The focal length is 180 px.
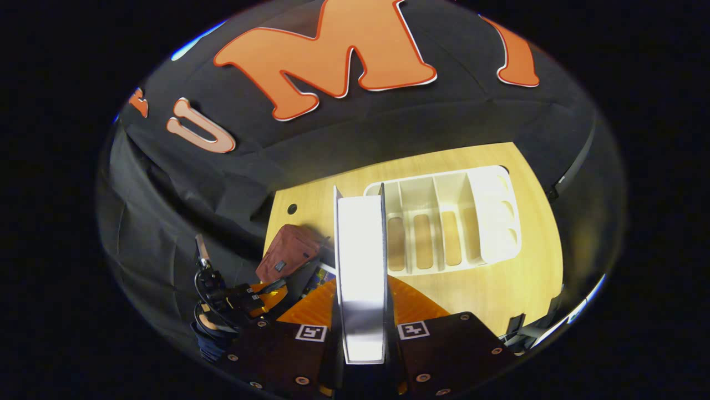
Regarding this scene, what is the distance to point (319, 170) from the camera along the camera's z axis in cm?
65.9

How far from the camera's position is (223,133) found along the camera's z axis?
1.170ft

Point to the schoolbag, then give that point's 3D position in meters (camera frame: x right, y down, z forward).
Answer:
(289, 258), at (-0.215, 0.194, 0.526)

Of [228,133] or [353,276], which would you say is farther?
[228,133]

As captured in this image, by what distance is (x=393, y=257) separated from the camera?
0.497 m

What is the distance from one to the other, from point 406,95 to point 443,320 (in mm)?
397

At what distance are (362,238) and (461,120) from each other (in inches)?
18.13

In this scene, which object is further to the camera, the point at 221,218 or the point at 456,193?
the point at 221,218

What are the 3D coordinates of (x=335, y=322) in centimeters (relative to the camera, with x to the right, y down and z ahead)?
(-1.1, 7.4, 7.9)

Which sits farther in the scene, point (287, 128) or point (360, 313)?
point (287, 128)

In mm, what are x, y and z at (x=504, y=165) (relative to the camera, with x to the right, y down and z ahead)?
(544, -165, 471)

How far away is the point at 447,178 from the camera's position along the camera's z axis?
0.373 meters

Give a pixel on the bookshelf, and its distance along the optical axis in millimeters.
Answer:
[493,217], 302 millimeters

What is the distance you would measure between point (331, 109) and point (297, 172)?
37.3 centimetres

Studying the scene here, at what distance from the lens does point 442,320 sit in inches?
2.54

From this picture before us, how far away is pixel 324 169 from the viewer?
64.4 cm

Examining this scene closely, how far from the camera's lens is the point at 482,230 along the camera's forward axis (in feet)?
0.991

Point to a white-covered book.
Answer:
(361, 261)

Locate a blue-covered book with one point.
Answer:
(318, 273)

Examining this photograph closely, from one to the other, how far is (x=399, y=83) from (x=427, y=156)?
40.7 centimetres

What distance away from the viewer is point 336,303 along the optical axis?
101 millimetres
